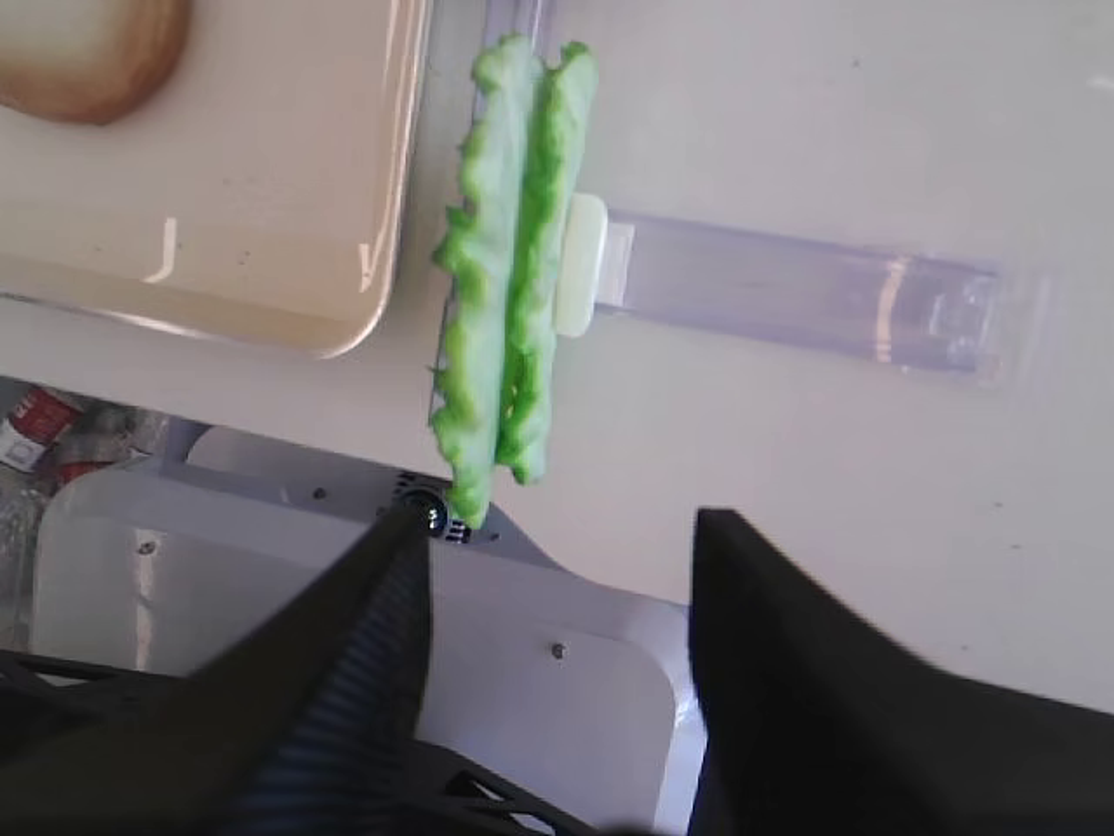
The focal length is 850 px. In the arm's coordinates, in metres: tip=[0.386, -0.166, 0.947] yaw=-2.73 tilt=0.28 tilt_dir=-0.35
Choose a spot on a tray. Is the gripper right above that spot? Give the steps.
Tray: pixel (234, 209)
Where the gripper would land: (659, 373)
Error right in the image ≈ -0.152 m
Error up in the image ≈ 0.053 m
Image right, in the arm's axes = (cos(yaw), sin(yaw)) = (cos(-2.73), sin(-2.73)) = (-0.916, -0.400)
Image up, in the arm's axes = (-sin(yaw), cos(yaw)) = (0.400, -0.916)
Move = error right * image right + error up * image up = -0.152 * (-0.916, -0.400) + 0.053 * (0.400, -0.916) = (0.160, 0.012) m
Goal = tip + move = (0.386, -0.166) + (0.160, 0.012) = (0.546, -0.154) m
Distance to move = sqrt(0.160^2 + 0.012^2) = 0.160 m
Lined up (within 0.02 m)? 0.160 >= 0.02, so no
